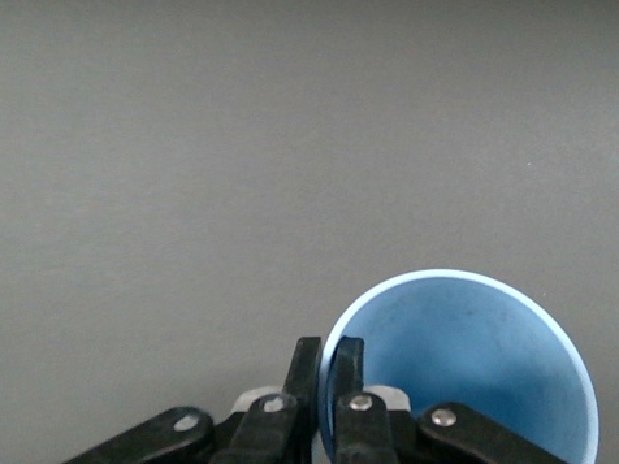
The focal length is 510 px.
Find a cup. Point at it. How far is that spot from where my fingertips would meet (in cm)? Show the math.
Where the fingertips would meet: pixel (331, 389), depth ≈ 16.4 cm
Cup: pixel (453, 335), depth ≈ 18.2 cm
Ahead = object depth - fingertip depth = 18.2 - 16.4 = 1.8 cm
Right of the fingertips ≈ 4.3 cm
Down from the fingertips ≈ -1.3 cm
Distance = √(ahead² + right² + down²) = √(1.8² + 4.3² + (-1.3)²) = 4.8 cm
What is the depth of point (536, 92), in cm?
35.7
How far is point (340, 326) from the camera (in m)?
0.157
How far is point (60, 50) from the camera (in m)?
0.324
